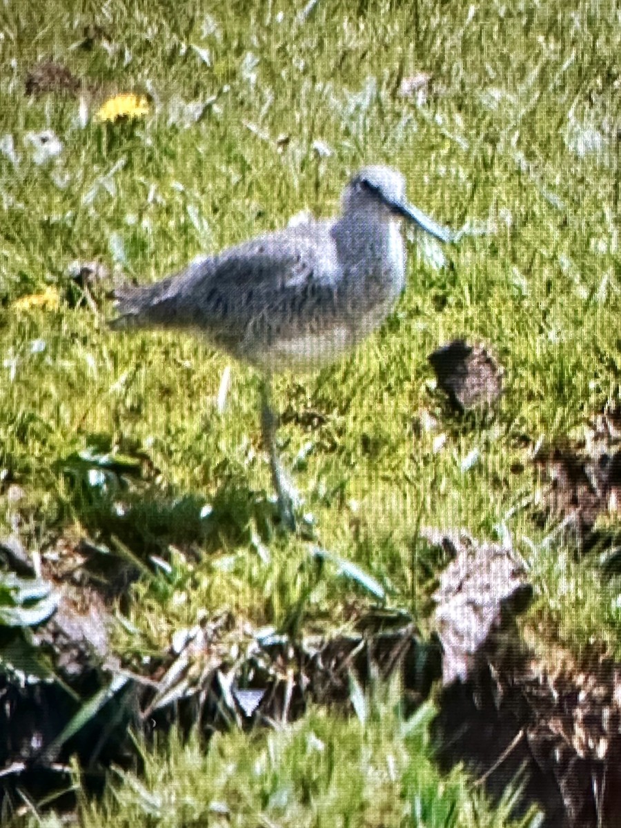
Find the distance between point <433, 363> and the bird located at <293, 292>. 0.13 m.
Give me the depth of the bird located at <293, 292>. 1.59 m.
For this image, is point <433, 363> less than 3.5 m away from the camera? Yes.
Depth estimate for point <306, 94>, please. 1.62 m.
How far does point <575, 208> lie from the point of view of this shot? 1.61 m.
